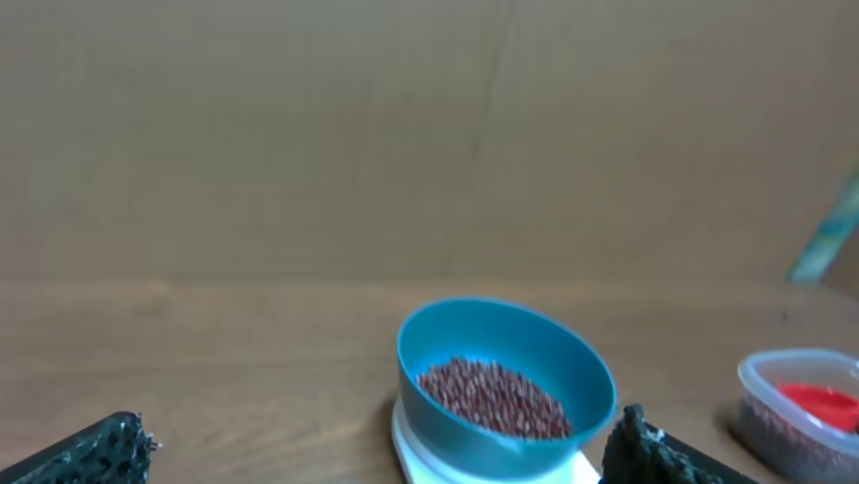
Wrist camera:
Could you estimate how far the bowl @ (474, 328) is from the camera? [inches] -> 17.8in.
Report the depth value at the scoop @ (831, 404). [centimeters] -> 47.5cm.
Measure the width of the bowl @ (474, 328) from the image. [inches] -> 6.4in.
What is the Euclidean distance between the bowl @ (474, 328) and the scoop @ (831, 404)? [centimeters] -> 36.9cm.
